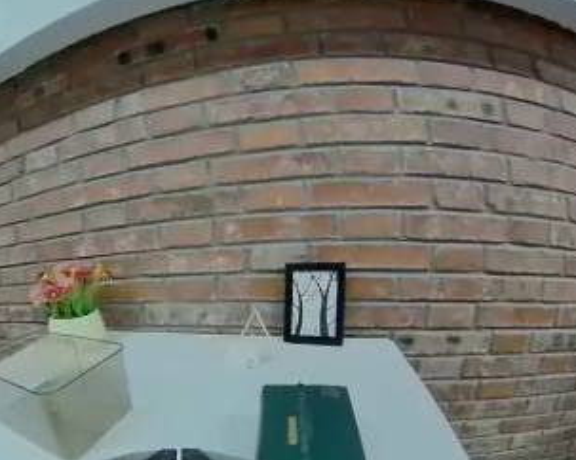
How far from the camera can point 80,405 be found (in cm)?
20.0

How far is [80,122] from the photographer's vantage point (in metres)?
0.553

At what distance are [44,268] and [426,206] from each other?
0.880 metres

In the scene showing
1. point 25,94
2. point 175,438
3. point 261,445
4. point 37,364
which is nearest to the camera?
point 261,445

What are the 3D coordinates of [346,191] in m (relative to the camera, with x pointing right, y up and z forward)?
(0.110, 0.073, 0.580)

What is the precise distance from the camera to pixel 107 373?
0.808ft

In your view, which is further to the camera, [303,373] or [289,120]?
[289,120]

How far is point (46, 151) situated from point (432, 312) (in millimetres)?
940

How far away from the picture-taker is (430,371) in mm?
599

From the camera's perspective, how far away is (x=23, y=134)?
21.41 inches

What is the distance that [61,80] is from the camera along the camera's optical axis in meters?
0.546

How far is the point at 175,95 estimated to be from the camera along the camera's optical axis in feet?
1.841

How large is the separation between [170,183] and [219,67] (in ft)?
0.832

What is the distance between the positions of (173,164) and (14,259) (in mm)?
533

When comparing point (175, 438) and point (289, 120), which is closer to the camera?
point (175, 438)

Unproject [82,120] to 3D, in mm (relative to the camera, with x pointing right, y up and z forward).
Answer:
(-433, 281, 552)

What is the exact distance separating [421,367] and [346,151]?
1.522 ft

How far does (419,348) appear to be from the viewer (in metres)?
0.596

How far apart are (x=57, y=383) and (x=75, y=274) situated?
0.212 metres

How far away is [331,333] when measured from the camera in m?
0.534

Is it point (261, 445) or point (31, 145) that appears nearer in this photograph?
point (261, 445)

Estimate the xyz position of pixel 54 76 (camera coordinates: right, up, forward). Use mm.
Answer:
(-514, 422, 545)

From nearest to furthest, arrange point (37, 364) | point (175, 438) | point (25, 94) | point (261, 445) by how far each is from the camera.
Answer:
point (261, 445) → point (175, 438) → point (37, 364) → point (25, 94)
